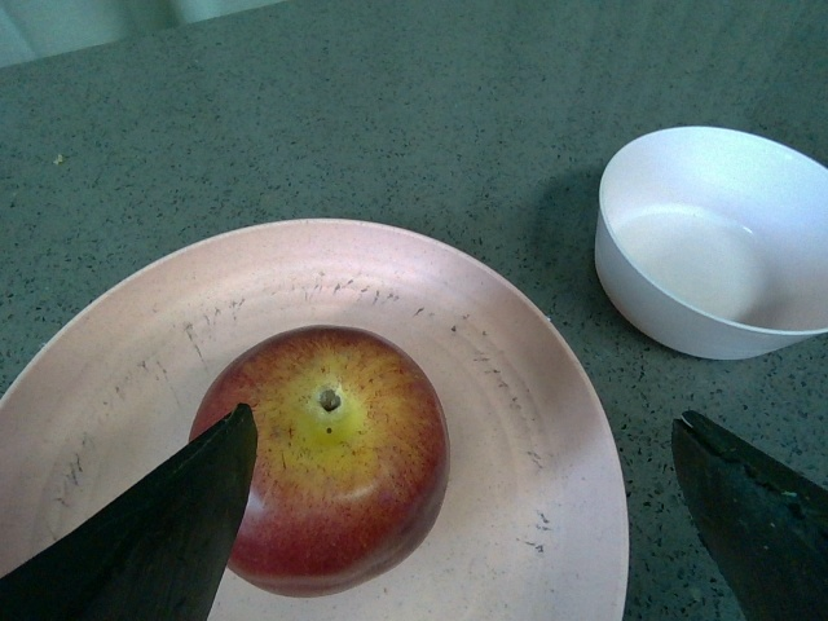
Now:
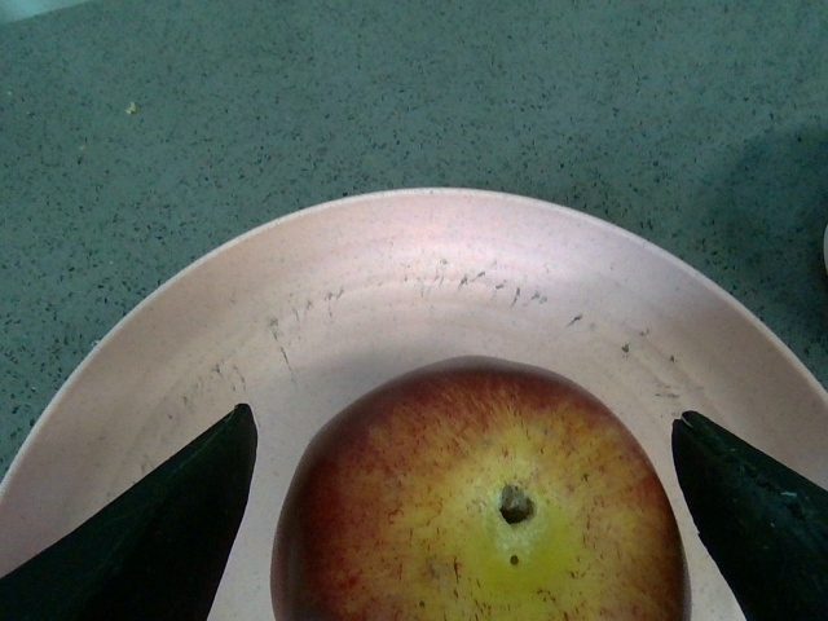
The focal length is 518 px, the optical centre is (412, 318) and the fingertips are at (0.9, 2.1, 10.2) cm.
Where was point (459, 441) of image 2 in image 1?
[295, 365]
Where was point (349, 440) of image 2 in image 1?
[231, 373]
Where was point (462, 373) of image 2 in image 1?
[302, 331]
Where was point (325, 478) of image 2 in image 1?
[216, 396]
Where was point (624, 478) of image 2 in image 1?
[395, 381]
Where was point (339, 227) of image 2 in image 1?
[238, 250]
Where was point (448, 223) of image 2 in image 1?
[322, 244]
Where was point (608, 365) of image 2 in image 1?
[442, 342]
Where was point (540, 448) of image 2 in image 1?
[344, 366]
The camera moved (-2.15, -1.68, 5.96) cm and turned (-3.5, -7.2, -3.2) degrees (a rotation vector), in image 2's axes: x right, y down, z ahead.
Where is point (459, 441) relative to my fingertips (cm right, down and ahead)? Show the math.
In image 1: (295, 365)
Lens distortion: small
Corrected for the turn = (295, 365) rotated by (3.5, 7.2, 3.2) degrees = (361, 328)
Shift in y = 328 - 441 = -113 px
Pixels from centre = 328 - 318 = 10 px
Depth = (focal length × move down - pixels from centre × move ahead) / shift = (518 × (-1.68) - 10 × 5.96) / (-113) = (-870.24 - 59.6) / (-113) = -929.84 / (-113) = 8.2 cm
Right of the camera = (x - centre x) × depth / focal length = (459 - 412) × 8.2 / 518 = 0.7 cm
Down from the camera = (y - centre y) × depth / focal length = (441 - 318) × 8.2 / 518 = 1.9 cm
From the fingertips = (right, down, depth) - fingertips = (0.7, 1.9, 8.2) - (0.9, 2.1, 10.2) = (-0.2, -0.2, -2.0) cm
Between the fingers? maybe
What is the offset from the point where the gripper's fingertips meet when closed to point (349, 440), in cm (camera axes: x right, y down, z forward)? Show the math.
In image 1: (231, 373)
Lens distortion: small
Corrected for the turn = (231, 373) rotated by (3.5, 7.2, 3.2) degrees = (300, 332)
Shift in y = 332 - 440 = -108 px
Pixels from centre = 332 - 318 = 14 px
Depth = (focal length × move down - pixels from centre × move ahead) / shift = (518 × (-1.68) - 14 × 5.96) / (-108) = (-870.24 - 83.44) / (-108) = -953.68 / (-108) = 8.8 cm
Right of the camera = (x - centre x) × depth / focal length = (349 - 412) × 8.8 / 518 = -1.1 cm
Down from the camera = (y - centre y) × depth / focal length = (440 - 318) × 8.8 / 518 = 2.1 cm
From the fingertips = (right, down, depth) - fingertips = (-1.1, 2.1, 8.8) - (0.9, 2.1, 10.2) = (-2.0, 0.0, -1.4) cm
Between the fingers? yes
